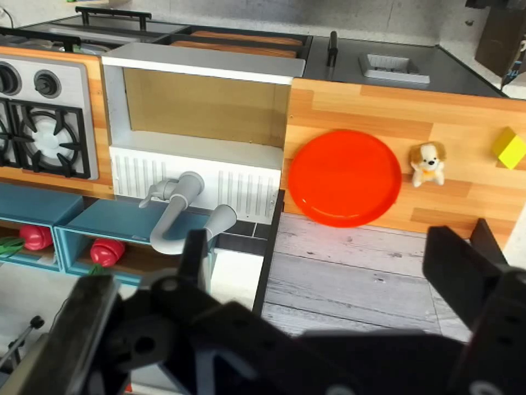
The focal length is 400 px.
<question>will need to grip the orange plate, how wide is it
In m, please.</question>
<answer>Roughly 0.191 meters</answer>
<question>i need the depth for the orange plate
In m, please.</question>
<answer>Roughly 0.690 meters</answer>
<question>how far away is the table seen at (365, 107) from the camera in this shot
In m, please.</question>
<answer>Roughly 0.628 meters</answer>
